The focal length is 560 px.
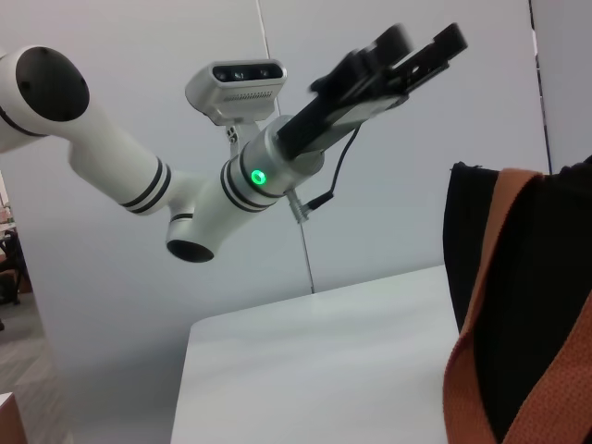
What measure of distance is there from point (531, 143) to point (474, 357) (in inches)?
24.95

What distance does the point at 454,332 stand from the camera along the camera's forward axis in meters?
0.599

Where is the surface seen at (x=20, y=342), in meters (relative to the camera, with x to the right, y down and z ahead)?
(-1.631, 0.692, 3.277)

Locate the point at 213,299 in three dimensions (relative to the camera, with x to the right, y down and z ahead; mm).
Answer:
(-133, 113, 836)

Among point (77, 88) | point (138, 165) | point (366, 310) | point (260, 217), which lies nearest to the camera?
point (77, 88)

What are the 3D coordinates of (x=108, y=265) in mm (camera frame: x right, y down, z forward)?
(-278, 60, 808)

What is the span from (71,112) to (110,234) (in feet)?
1.247

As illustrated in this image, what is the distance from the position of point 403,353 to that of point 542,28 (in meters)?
0.545

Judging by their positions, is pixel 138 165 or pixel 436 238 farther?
pixel 436 238

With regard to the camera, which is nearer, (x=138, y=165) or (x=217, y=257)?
(x=138, y=165)

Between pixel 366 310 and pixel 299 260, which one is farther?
pixel 299 260

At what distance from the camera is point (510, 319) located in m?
0.291

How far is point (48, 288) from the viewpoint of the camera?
0.804 m

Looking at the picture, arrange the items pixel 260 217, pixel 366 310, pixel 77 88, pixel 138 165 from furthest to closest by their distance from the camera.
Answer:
pixel 260 217 > pixel 366 310 > pixel 138 165 > pixel 77 88

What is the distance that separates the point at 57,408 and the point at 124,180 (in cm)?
206.4

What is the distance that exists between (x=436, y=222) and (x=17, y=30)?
64.6cm

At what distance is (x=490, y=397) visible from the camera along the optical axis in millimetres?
300

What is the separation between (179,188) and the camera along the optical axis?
1.811ft

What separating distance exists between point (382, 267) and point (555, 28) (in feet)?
1.388

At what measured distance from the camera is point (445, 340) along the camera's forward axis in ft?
1.906

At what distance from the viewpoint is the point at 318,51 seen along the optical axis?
800 mm

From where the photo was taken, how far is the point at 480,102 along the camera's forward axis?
84.2 centimetres

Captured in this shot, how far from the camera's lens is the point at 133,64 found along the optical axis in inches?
30.32
